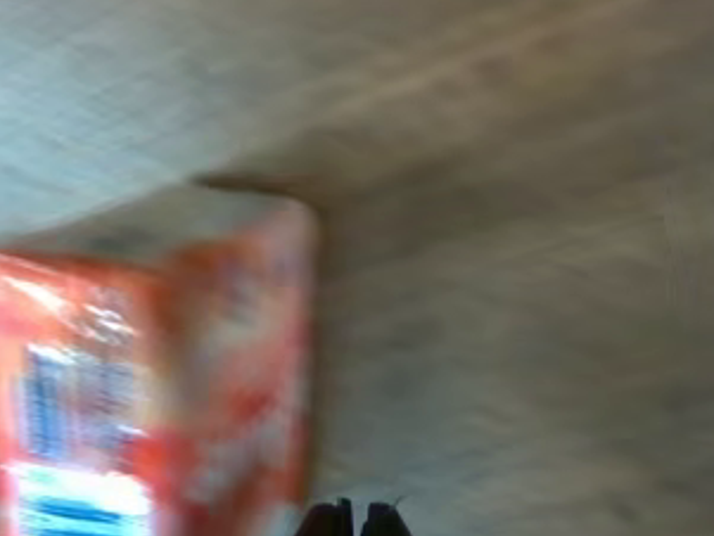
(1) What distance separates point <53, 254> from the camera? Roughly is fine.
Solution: around 9 centimetres
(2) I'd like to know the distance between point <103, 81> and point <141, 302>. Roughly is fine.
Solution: around 6 centimetres
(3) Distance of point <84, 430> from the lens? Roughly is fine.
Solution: around 9 centimetres
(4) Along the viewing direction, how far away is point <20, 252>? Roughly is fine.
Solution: around 9 centimetres
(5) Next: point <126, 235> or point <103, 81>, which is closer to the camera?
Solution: point <126, 235>
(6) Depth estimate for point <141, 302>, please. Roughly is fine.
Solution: around 9 centimetres
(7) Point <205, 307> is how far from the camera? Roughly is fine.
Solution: around 10 centimetres
